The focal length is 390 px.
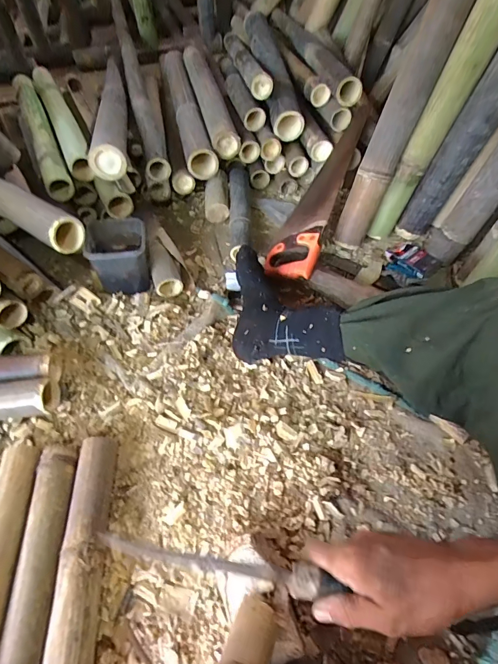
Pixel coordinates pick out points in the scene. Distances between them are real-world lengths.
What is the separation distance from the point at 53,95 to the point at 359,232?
91.8 centimetres

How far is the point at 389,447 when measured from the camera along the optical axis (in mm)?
617

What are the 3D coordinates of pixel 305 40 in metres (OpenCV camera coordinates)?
(0.163, -0.835, 1.109)

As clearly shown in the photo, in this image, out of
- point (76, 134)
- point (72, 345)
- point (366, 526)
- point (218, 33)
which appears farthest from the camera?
point (218, 33)

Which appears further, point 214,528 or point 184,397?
point 184,397

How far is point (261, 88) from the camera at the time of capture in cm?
89.7

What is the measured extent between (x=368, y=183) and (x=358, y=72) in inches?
21.01

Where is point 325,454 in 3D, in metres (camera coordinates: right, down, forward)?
(0.119, 0.192, 0.605)

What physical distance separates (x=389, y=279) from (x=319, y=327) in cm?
26.8

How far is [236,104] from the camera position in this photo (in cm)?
98.7

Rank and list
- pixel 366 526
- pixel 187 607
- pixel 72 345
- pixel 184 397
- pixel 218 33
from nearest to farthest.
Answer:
pixel 187 607
pixel 366 526
pixel 184 397
pixel 72 345
pixel 218 33

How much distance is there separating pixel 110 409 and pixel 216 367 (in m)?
0.193

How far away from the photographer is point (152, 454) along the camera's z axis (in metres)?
0.609

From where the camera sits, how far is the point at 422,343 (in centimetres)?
52.0

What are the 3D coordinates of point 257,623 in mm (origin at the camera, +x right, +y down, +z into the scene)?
(10, 313, 414)

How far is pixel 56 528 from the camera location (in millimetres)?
508

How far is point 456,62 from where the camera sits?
27.08 inches

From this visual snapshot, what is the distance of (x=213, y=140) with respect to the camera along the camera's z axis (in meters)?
0.896

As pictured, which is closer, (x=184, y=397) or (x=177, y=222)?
(x=184, y=397)

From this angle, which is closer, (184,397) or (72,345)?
(184,397)

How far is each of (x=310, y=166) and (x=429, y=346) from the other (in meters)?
0.674

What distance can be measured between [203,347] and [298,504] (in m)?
0.315

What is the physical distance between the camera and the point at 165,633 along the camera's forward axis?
47.2cm
